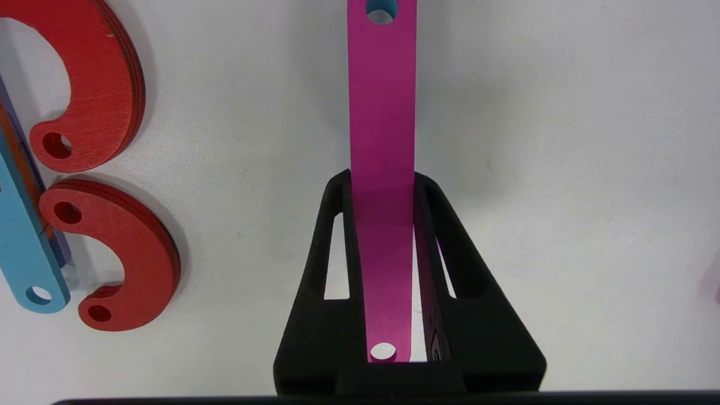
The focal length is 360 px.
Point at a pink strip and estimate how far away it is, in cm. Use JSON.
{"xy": [381, 44], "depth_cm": 10.1}
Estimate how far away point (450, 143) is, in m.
0.137
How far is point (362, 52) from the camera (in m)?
0.102
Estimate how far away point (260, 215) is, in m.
0.149
